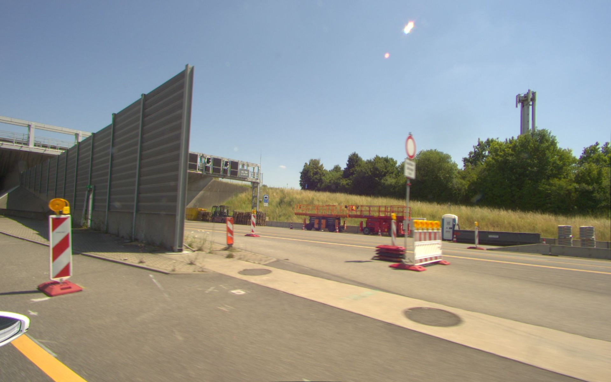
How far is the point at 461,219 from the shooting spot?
110ft

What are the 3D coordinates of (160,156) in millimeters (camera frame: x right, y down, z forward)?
(-5323, -1408, 11462)

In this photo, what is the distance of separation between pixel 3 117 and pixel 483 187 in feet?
190

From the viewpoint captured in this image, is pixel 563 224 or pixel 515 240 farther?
pixel 563 224

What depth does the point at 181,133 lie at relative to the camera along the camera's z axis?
10.3m

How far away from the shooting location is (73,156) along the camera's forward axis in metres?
23.0

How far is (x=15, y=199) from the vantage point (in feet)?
119

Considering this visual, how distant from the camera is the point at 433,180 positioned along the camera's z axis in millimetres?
55427

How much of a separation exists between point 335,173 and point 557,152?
1807 inches

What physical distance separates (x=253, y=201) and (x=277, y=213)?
475 centimetres

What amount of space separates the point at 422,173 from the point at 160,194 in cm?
5380

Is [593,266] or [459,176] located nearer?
[593,266]

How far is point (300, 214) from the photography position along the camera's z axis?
3744 centimetres

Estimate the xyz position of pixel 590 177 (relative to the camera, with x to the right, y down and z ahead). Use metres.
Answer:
(34.94, -2.33, 38.41)

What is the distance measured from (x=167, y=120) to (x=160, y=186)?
229 cm

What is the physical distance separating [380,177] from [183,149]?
59420mm

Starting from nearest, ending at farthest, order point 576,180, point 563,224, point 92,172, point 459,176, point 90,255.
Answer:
point 90,255 → point 92,172 → point 563,224 → point 576,180 → point 459,176

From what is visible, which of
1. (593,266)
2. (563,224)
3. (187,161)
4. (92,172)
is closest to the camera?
(187,161)

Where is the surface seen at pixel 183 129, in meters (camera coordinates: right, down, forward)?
(-3.95, -2.08, 10.05)

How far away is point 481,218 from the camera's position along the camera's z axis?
107ft

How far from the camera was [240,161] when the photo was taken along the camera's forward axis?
46.5 meters

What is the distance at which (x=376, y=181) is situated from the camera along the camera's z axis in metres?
65.8

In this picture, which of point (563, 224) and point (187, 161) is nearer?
point (187, 161)
